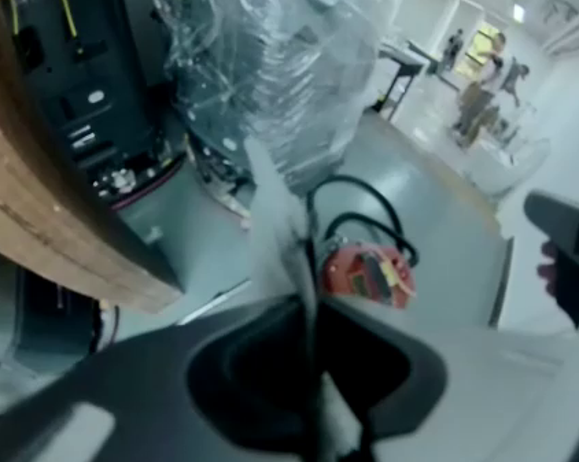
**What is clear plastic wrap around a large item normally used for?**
It is normally used to protect the item from dust and scratches during storage or transport.

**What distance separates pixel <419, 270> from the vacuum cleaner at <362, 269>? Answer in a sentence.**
Taking depth into account, pixel <419, 270> and the vacuum cleaner at <362, 269> are 740 mm apart.

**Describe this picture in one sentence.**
A tilted, blurry view past dark gripper parts shows a room with a bluish-grey floor, a red machine with a black hose, a large object wrapped in clear plastic, a curved wooden piece, and people in the background.

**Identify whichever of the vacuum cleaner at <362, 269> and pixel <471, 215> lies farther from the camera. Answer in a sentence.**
Between the vacuum cleaner at <362, 269> and pixel <471, 215>, the object deeper in the scene is pixel <471, 215>.

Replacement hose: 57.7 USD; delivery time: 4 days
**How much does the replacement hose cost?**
57.7 USD

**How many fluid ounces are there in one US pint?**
There are 16 US fluid ounces in one US pint.

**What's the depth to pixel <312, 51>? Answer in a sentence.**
The scene depth at pixel <312, 51> is 368 mm.

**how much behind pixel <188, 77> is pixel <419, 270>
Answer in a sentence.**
The depth gap between pixel <188, 77> and the farther pixel <419, 270> is 495 mm.

